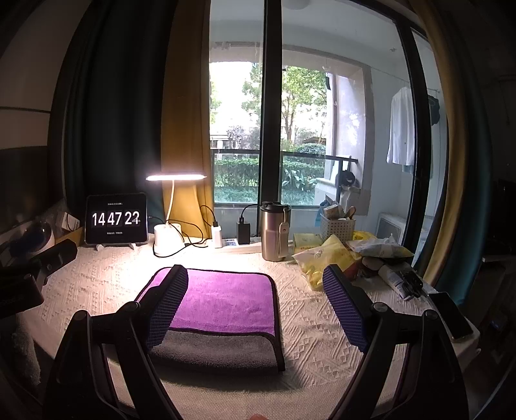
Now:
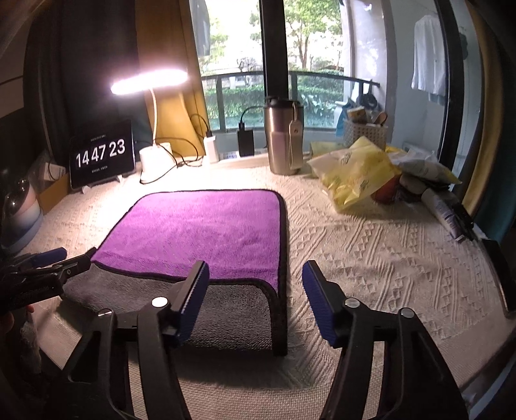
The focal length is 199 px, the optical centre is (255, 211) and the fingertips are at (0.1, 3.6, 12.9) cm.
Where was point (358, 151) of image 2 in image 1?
[328, 248]
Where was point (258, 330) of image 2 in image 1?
[268, 357]
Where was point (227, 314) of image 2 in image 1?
[247, 351]
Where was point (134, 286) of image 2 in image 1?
[176, 336]
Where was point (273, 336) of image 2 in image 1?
[277, 360]
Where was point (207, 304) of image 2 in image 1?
[232, 346]
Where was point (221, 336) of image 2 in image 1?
[246, 361]
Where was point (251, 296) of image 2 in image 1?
[260, 341]
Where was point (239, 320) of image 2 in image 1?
[255, 353]
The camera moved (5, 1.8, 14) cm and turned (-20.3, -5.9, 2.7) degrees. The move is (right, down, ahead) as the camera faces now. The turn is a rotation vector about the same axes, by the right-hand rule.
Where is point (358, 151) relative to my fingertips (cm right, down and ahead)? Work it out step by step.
Same point in image 1: (328, 248)
Lens distortion: too large to triangulate
Depth ≈ 26.6 cm
Right of the camera ≈ 15.9 cm
Down from the camera ≈ -9.2 cm
From the fingertips = (right, down, depth) − fingertips = (15.9, -9.2, 26.6) − (0.1, 3.6, 12.9) = (15.8, -12.8, 13.7) cm
Would closing now pinch that exact spot? no
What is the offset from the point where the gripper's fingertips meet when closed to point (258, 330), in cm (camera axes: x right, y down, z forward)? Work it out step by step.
Same point in image 1: (268, 357)
Lens distortion: too large to triangulate
Depth ≈ 14.2 cm
Right of the camera ≈ 0.3 cm
Down from the camera ≈ 9.7 cm
From the fingertips = (right, down, depth) − fingertips = (0.3, 9.7, 14.2) − (0.1, 3.6, 12.9) = (0.2, 6.1, 1.3) cm
Would closing now pinch that exact spot? no
